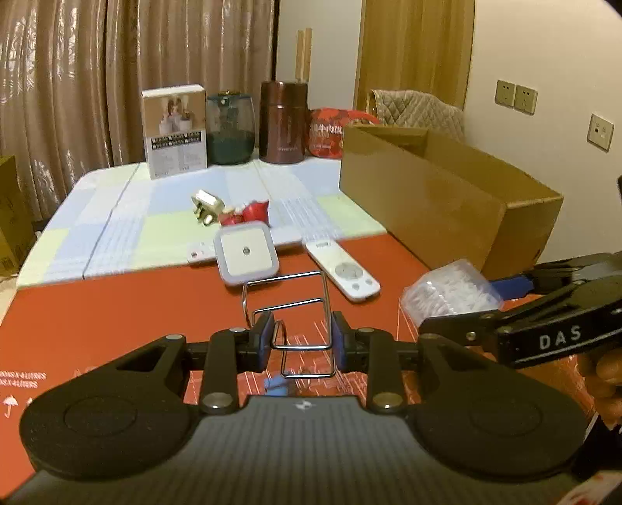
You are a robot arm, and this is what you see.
how far away is the carton located at (175,131) from the camera in this shot
In centimeters, please. A rough figure will do.
Answer:
52 centimetres
Identify the one closer to the camera: the floss pick box located at (450,295) or the cardboard box located at (446,201).
Answer:
the floss pick box
Which is closest to the camera between the remote located at (342,270) and the jar located at (230,127)?
Answer:
the remote
Is it the case that the square night light located at (246,253) lies farther from the camera than the canister located at (283,122)? Return a boolean.
Answer:
false
